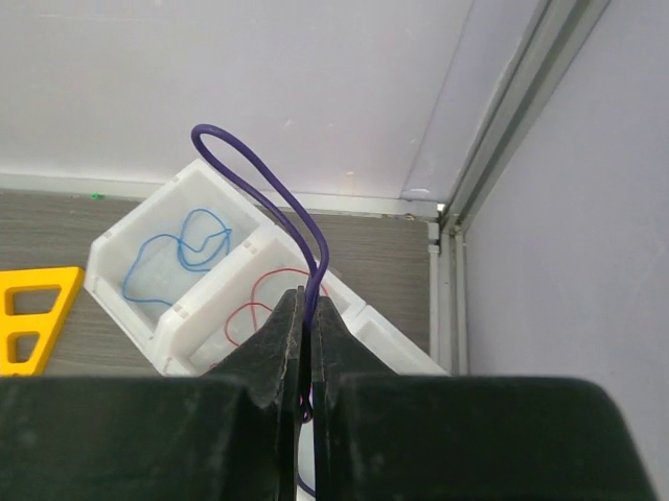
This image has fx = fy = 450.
| 3D dist the point at (373, 45) to the point at (473, 255) (inches) | 10.9 |
| 3D dist the point at (246, 103) to the point at (123, 371) (inches) | 12.0 |
| 3D dist the point at (360, 181) to the point at (369, 31) (inches) | 8.3 |
| closer to camera (the point at (369, 31) vs the point at (360, 181)) | point at (369, 31) |
